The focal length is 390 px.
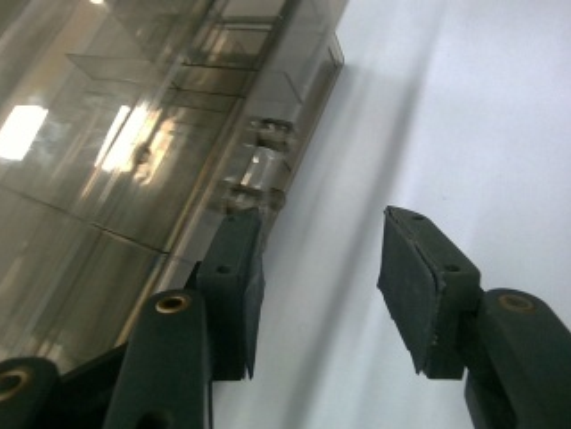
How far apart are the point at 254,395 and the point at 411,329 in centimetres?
12.5

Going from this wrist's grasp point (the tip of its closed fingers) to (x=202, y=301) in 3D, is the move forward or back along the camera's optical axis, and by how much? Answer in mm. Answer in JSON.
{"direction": "back", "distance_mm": 42}

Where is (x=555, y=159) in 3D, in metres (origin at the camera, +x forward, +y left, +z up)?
(0.178, -0.125, 0.025)

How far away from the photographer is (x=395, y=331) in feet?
0.573

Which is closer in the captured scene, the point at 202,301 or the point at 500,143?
the point at 202,301

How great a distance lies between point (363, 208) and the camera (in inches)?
7.93

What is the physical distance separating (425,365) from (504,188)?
0.134m

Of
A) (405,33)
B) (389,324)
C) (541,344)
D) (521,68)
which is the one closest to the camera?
(541,344)

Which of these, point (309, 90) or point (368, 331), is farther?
point (309, 90)

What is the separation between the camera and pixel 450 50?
0.716 feet

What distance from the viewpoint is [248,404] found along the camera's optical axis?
18.4 cm

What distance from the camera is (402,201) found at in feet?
0.645

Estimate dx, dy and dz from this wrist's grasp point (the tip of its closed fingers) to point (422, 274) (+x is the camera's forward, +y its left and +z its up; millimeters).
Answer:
(-35, -18, -5)

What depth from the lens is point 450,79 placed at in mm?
212

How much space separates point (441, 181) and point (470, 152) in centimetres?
2.0

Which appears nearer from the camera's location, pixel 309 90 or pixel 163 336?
pixel 163 336

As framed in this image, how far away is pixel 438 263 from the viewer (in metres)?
0.075

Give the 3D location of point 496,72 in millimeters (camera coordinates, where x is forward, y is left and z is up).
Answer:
(204, -112, 75)

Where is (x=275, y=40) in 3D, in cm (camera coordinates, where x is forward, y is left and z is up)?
(17.9, 0.5, 8.1)

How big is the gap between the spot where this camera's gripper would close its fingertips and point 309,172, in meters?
0.111

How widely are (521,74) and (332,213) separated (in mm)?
121

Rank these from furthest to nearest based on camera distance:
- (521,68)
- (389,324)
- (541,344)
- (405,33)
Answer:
(405,33) > (521,68) > (389,324) > (541,344)

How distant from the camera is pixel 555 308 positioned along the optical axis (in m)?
0.157

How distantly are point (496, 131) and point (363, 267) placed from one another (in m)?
0.095

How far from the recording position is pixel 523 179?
0.180 metres

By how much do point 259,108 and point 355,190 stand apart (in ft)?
0.220

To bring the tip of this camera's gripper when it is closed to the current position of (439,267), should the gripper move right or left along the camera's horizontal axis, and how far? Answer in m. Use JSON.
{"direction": "right", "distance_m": 0.020}
